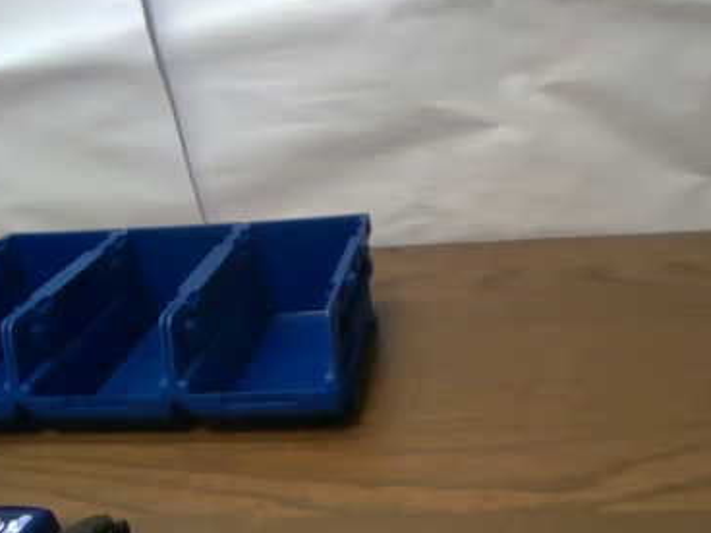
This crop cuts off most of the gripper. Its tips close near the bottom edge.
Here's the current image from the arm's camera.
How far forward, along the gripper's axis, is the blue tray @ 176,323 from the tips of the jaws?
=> 24 centimetres
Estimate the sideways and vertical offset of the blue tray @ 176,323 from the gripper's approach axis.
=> 15 centimetres to the left, 9 centimetres down
